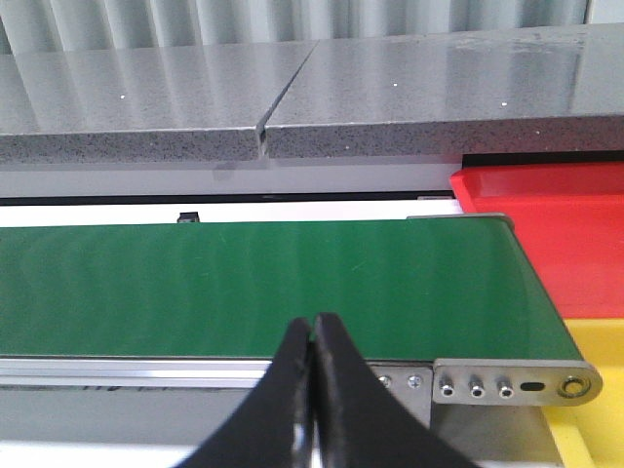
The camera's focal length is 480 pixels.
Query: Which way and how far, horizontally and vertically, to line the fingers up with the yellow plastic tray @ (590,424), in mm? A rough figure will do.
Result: 164 millimetres right, 143 millimetres down
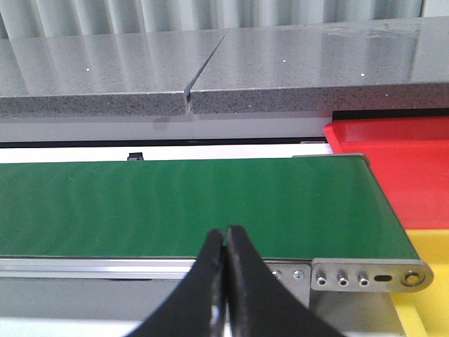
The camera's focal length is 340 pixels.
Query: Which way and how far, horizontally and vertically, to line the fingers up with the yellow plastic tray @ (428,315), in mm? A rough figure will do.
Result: 162 millimetres right, 144 millimetres down
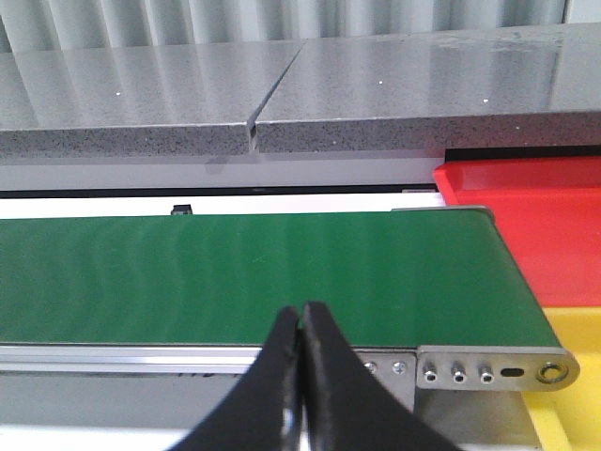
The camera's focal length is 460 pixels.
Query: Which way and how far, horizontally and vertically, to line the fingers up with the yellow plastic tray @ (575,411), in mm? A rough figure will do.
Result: 168 millimetres right, 144 millimetres down
